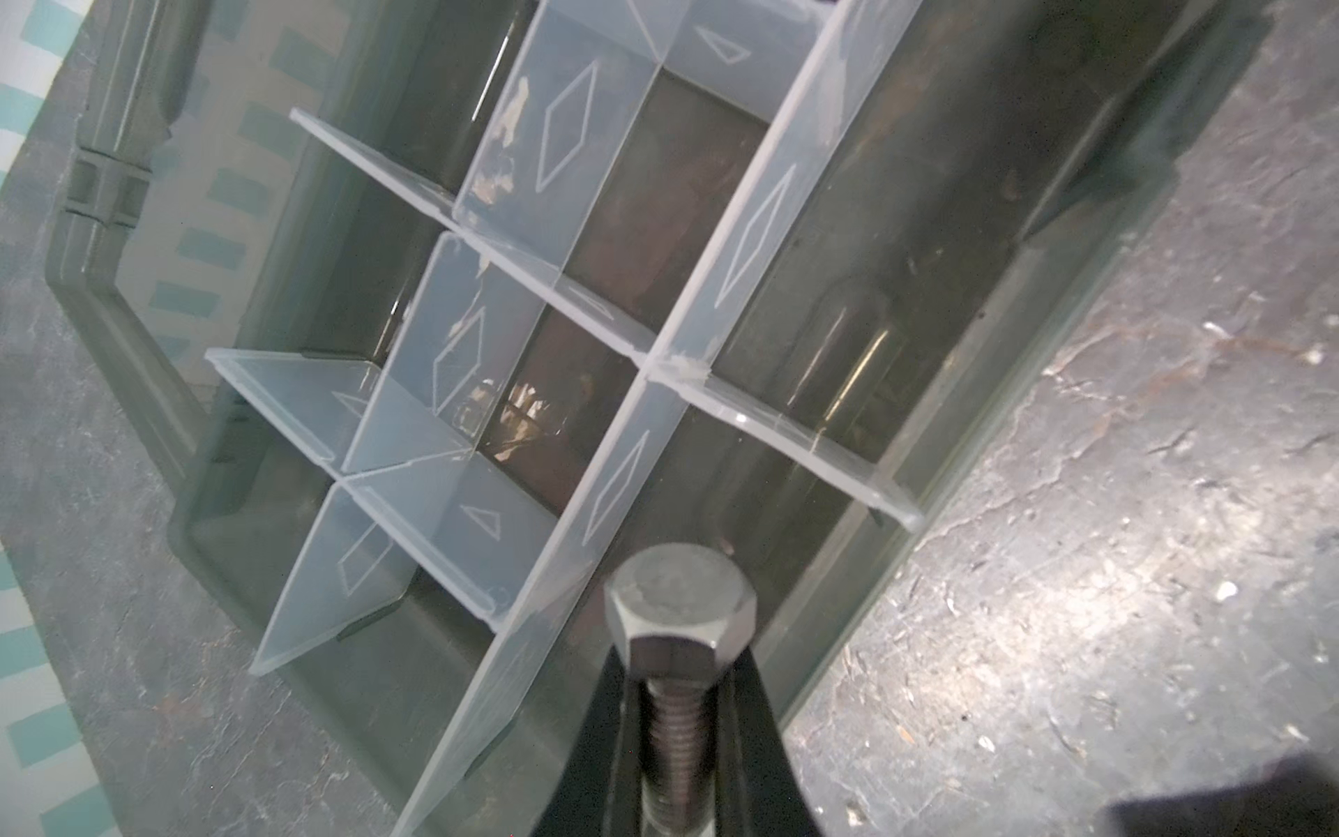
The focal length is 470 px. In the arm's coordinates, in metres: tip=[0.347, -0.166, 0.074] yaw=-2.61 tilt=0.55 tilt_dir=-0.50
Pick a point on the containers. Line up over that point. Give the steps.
Containers: pixel (818, 304)
Going straight down, the gripper lands at: (732, 567)
Offset right in the image ~ 0.028 m
Offset up in the image ~ 0.079 m
Image right, in the arm's axes = (cos(yaw), sin(yaw)) = (cos(-2.61), sin(-2.61)) = (-0.862, -0.507)
Image up, in the arm's axes = (-sin(yaw), cos(yaw)) = (0.507, -0.862)
Move = offset right * image right + offset up * image up = 0.028 * (-0.862, -0.507) + 0.079 * (0.507, -0.862) = (0.016, -0.082) m
Target = tip + move = (0.347, -0.166) + (0.016, -0.082) = (0.363, -0.248) m
Length of the move = sqrt(0.016**2 + (-0.082)**2) = 0.084 m
Lined up to begin with (within 0.02 m)? 0.084 >= 0.02, so no
